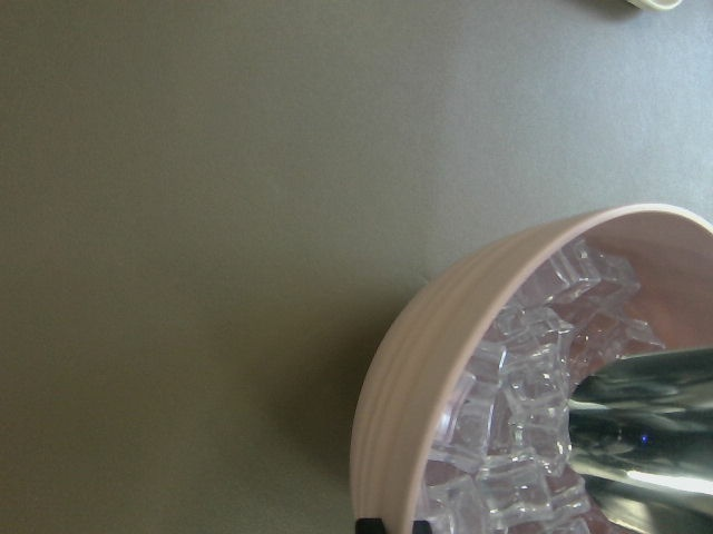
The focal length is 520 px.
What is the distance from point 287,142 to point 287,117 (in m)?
0.01

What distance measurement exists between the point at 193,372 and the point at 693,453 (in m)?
0.18

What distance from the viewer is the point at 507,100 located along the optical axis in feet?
0.89

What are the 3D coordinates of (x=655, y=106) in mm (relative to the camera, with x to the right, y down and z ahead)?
(191, -105, 331)

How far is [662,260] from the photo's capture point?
0.20 m

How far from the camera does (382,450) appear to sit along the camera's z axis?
0.14 m

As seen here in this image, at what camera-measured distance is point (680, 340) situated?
0.22 m

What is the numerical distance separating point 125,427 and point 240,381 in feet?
0.15

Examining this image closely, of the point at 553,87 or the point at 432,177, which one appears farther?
the point at 553,87

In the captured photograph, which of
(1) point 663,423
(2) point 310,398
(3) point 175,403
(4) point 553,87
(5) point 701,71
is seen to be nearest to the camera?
(1) point 663,423

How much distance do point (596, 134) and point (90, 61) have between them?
0.874 feet

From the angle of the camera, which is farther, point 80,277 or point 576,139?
point 576,139

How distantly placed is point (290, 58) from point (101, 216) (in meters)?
0.10

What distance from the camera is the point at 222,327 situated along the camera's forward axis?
8.30 inches

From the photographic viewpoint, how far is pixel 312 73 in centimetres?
22.0

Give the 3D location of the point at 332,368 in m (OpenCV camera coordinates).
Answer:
(-0.011, 0.045, 0.236)

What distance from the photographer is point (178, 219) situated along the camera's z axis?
0.654 feet

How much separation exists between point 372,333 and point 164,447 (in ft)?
0.33

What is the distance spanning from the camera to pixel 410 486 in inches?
4.96

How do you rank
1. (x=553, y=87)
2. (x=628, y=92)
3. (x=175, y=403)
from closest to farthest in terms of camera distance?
(x=175, y=403), (x=553, y=87), (x=628, y=92)

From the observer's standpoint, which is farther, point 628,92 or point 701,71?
point 701,71

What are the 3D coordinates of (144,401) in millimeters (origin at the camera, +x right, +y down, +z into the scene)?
(-82, 50, 199)

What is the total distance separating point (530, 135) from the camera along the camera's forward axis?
0.923 ft
